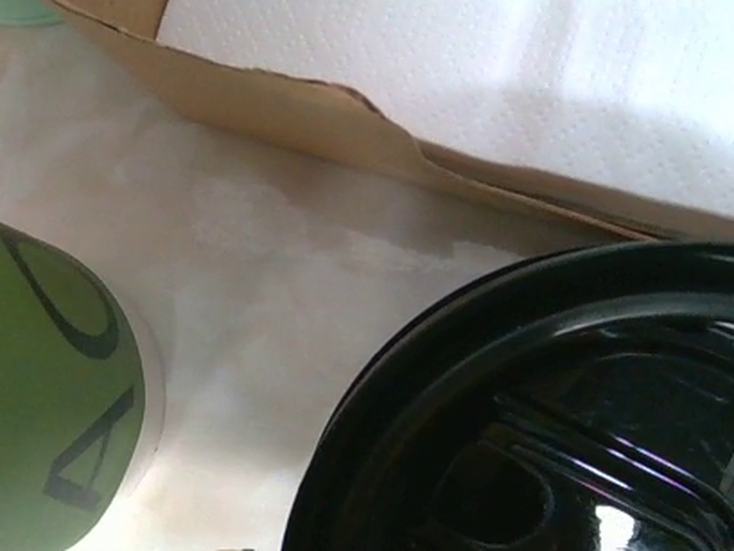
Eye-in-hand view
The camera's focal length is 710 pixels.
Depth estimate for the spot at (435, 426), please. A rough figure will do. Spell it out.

Nine centimetres

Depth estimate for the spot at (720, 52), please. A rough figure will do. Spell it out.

Eleven centimetres

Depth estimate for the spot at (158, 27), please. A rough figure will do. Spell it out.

Fourteen centimetres

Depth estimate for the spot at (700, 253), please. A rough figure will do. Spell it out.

Nine centimetres

